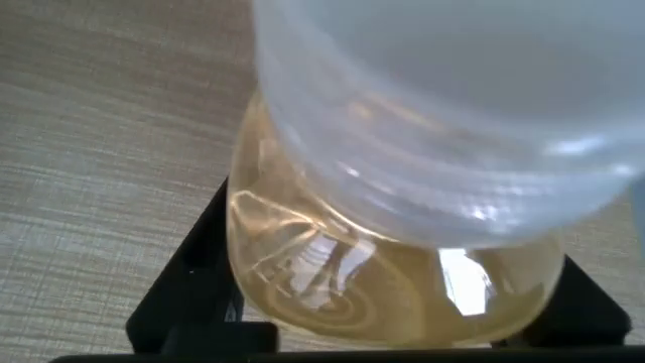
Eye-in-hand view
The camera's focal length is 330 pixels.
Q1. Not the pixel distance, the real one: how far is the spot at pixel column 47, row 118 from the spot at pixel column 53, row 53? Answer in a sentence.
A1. Measured in 3D, the distance from the spot at pixel column 47, row 118 to the spot at pixel column 53, row 53 is 1.6 in.

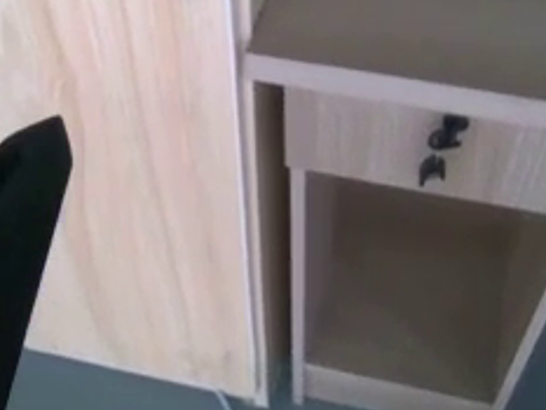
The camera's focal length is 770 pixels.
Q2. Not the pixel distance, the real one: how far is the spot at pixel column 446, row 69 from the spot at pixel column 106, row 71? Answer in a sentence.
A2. Measured in 3D, the distance from the spot at pixel column 446, row 69 to the spot at pixel column 106, row 71 is 10.8 in.

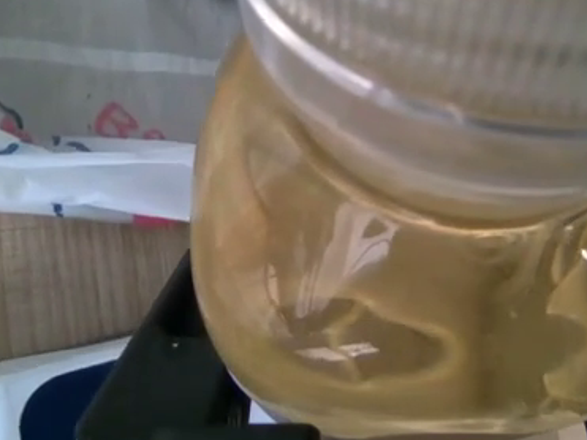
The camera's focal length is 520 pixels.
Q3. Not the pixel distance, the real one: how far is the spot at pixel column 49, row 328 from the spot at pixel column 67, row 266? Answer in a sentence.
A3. Measured in 3D, the distance from the spot at pixel column 49, row 328 to the spot at pixel column 67, row 266 is 0.9 in.

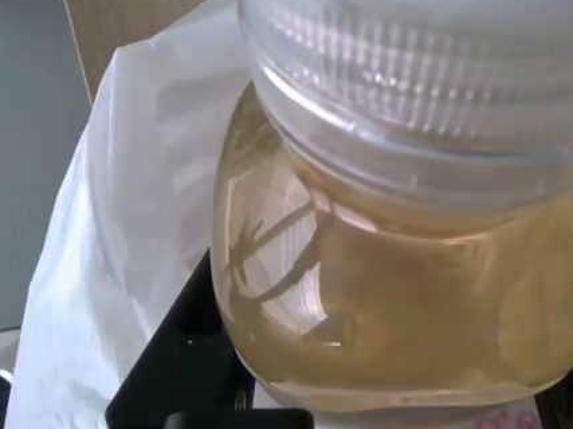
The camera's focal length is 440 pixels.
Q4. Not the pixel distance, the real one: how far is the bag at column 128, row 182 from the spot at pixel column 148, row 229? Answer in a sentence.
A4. Measured in 3D, the distance from the bag at column 128, row 182 to the spot at pixel column 148, row 229 is 0.6 in.

